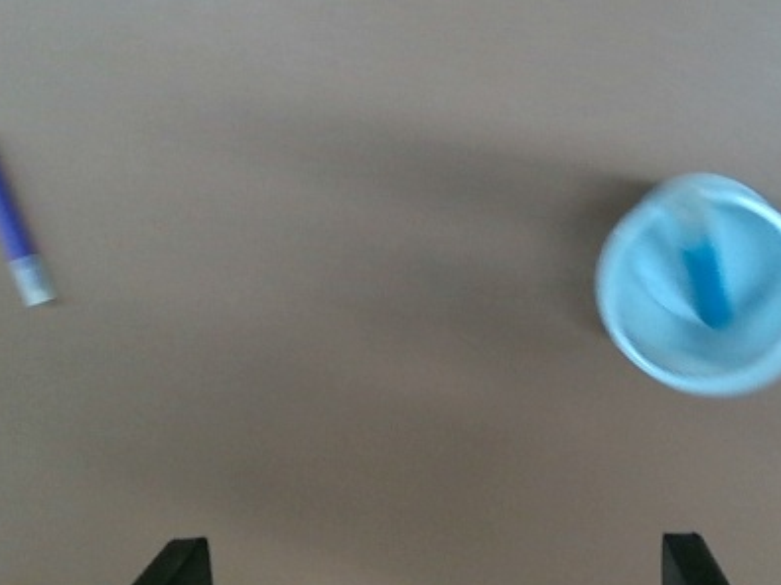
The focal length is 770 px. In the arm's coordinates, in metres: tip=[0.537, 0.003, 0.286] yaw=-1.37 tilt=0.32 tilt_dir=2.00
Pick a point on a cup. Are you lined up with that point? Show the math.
Cup: pixel (641, 327)
Going straight down, the gripper lands at: (618, 282)
Gap right in the image ≈ 0.020 m
Gap up in the image ≈ -0.009 m
Image right, in the arm's axes = (cos(yaw), sin(yaw)) = (cos(-1.37), sin(-1.37)) = (0.199, -0.980)
Image up, in the arm's axes = (-sin(yaw), cos(yaw)) = (0.980, 0.199)
Move = gap right × image right + gap up × image up = 0.020 × (0.199, -0.980) + (-0.009) × (0.980, 0.199) = (-0.005, -0.021) m
Target = tip + move = (0.537, 0.003) + (-0.005, -0.021) = (0.532, -0.018) m
Length of the move = √((-0.005)² + (-0.021)²) = 0.022 m
Lined up (within 0.02 m)? 0.022 ≥ 0.02, so no
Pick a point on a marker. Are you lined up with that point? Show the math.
Marker: pixel (710, 282)
Going straight down, the gripper lands at: (618, 282)
Gap right in the image ≈ 0.050 m
Gap up in the image ≈ 0.012 m
Image right, in the arm's axes = (cos(yaw), sin(yaw)) = (cos(-1.37), sin(-1.37)) = (0.199, -0.980)
Image up, in the arm's axes = (-sin(yaw), cos(yaw)) = (0.980, 0.199)
Move = gap right × image right + gap up × image up = 0.050 × (0.199, -0.980) + 0.012 × (0.980, 0.199) = (0.022, -0.047) m
Target = tip + move = (0.537, 0.003) + (0.022, -0.047) = (0.559, -0.044) m
Length of the move = √(0.022² + (-0.047)²) = 0.052 m
Lined up (within 0.02 m)? 0.052 ≥ 0.02, so no
